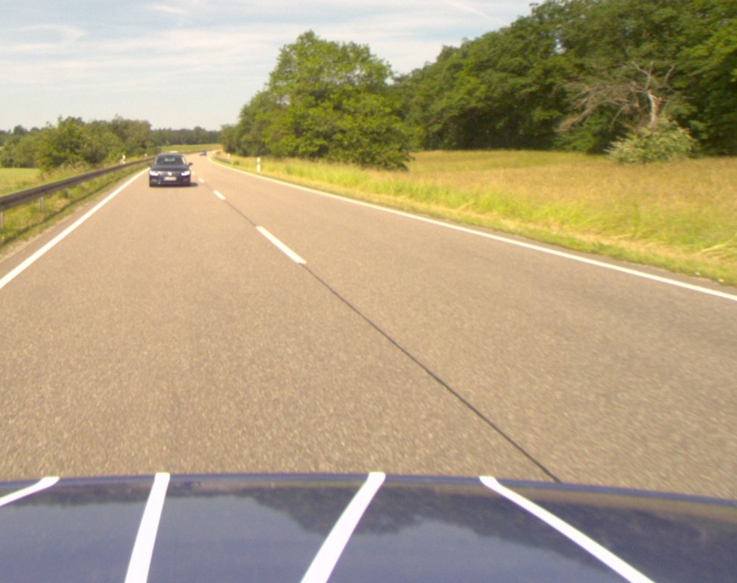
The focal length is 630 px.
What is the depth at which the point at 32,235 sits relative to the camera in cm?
1131

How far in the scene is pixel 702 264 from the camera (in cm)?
1138

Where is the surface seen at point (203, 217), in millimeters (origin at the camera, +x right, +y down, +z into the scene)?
(-3964, -1654, 15021)

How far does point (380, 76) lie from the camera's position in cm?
6064

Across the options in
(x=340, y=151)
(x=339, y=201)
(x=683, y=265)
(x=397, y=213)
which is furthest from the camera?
(x=340, y=151)

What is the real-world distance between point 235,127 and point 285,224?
6604 centimetres

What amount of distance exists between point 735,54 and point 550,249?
6355cm

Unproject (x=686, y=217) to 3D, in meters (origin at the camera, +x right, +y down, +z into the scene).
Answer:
(5.83, -1.61, 14.98)

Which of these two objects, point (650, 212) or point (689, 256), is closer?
point (689, 256)

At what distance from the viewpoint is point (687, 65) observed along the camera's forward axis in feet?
222

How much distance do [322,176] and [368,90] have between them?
32300 millimetres

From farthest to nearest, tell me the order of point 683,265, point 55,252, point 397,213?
point 397,213 > point 683,265 > point 55,252

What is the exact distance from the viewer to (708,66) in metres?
65.6

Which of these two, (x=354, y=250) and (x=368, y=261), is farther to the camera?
(x=354, y=250)

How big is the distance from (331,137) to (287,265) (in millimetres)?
53169

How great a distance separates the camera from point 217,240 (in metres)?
11.3

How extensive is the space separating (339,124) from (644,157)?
2372 cm

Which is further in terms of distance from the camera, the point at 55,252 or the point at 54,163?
the point at 54,163

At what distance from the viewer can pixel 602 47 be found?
71.1m

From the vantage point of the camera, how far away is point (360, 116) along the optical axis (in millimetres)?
58762

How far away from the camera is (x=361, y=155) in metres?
61.8

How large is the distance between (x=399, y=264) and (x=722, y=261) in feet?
15.7

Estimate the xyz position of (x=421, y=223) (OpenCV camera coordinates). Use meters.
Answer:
(1.01, -1.50, 14.96)
